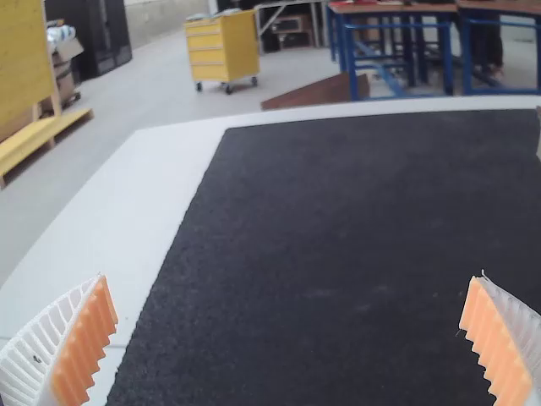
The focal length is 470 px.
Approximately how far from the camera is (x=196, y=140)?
3.025ft

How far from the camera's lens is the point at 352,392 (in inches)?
12.74

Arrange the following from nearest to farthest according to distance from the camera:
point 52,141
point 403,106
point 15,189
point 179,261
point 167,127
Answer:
point 179,261
point 403,106
point 167,127
point 15,189
point 52,141

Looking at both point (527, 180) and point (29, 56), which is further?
point (29, 56)

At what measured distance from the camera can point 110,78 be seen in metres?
6.499

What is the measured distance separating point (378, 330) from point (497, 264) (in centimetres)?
15.7

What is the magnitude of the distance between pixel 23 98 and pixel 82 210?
3.796 meters

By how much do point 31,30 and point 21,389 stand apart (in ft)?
15.120

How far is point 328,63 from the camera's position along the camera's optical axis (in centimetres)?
505.9

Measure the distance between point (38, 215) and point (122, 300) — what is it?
226.3 cm

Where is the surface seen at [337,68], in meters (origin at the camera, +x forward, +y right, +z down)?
(4.706, 0.484, -1.500)

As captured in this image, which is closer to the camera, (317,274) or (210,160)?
(317,274)

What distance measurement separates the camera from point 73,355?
0.318 ft

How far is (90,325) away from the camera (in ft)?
0.360

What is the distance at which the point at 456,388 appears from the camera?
0.308 m

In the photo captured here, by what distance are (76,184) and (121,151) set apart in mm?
1993

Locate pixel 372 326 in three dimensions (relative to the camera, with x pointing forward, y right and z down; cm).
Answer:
(38.9, 7.0, 9.9)

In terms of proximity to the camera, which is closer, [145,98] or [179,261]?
[179,261]

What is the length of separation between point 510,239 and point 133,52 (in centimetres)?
770.5

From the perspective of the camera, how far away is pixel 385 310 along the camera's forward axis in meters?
0.404

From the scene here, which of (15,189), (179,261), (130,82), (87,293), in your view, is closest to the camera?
(87,293)

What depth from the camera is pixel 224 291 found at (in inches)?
18.06

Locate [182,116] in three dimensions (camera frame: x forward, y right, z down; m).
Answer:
(3.671, -0.897, -0.779)
